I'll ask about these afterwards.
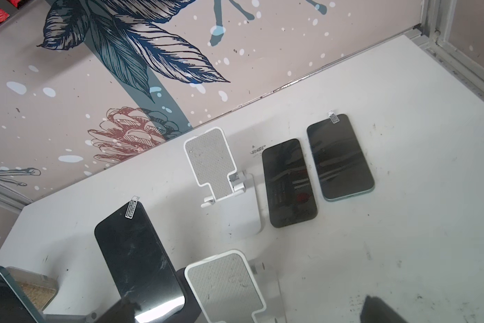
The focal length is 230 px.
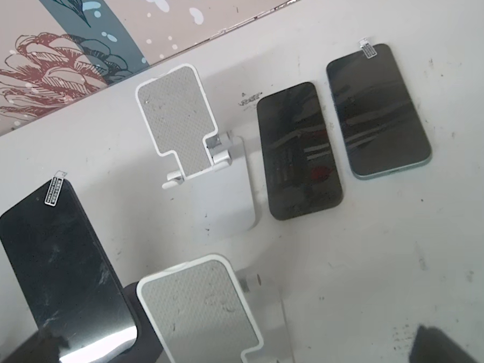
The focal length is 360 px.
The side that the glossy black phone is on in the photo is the right.
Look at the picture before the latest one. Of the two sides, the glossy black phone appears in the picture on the right.
